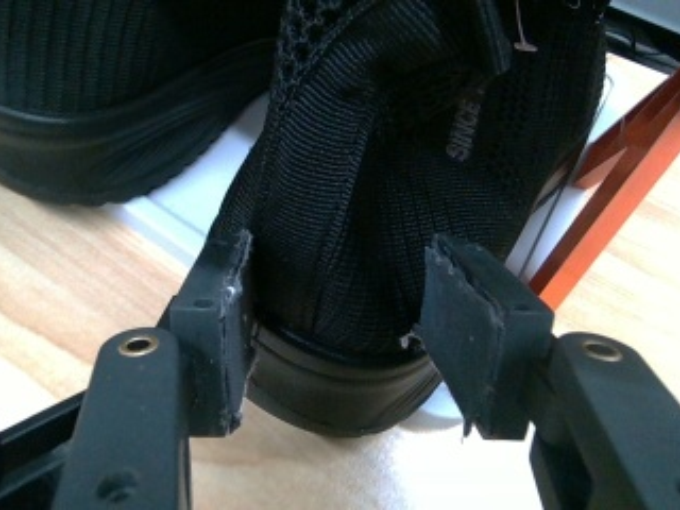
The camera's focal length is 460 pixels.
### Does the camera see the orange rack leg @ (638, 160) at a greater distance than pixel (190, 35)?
no

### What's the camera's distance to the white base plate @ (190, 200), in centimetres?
18.8 centimetres

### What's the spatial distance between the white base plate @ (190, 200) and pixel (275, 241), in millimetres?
96 millimetres

